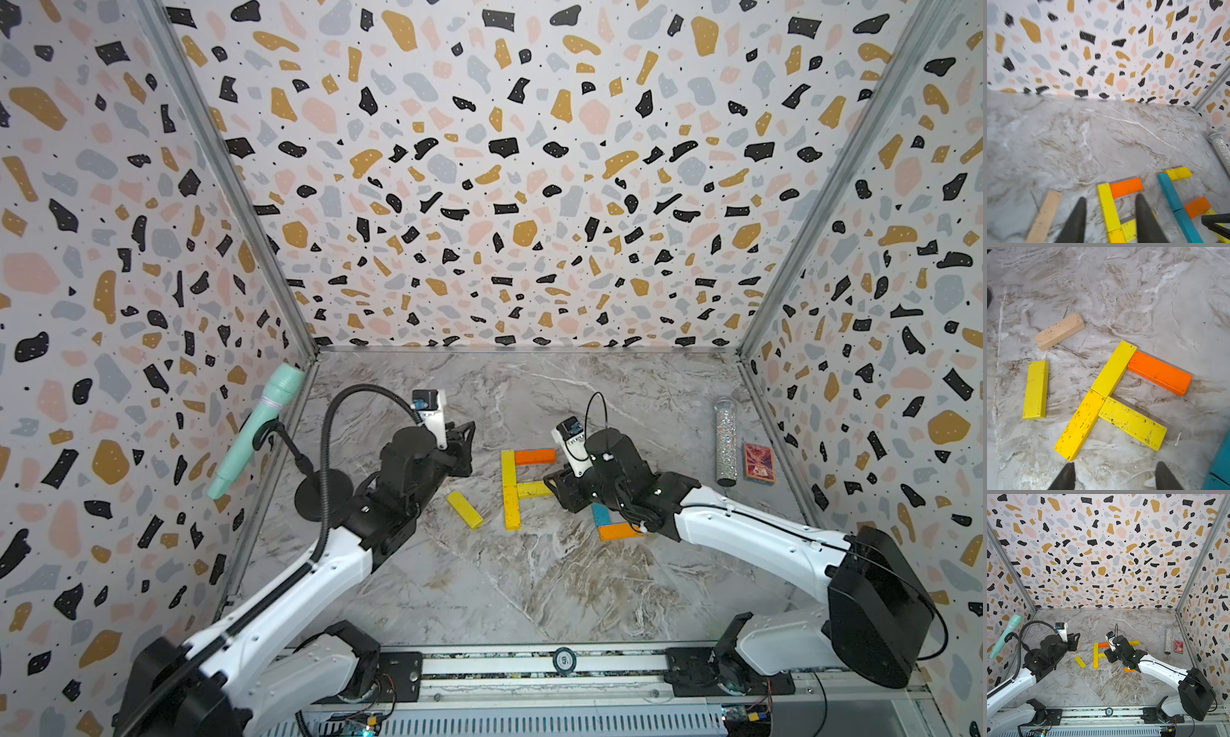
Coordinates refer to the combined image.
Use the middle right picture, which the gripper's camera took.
What does the beige block near (1059, 331) measure across (inches)? Leave out the unit. 1.2
Give me a length estimate for the beige block near (1059, 331). Answer in inches. Leave out the unit. 3.5
Tell me how far into the scene the beige block near (1059, 331) sits, measured from the camera. Answer in inches. Leave out the unit. 11.6
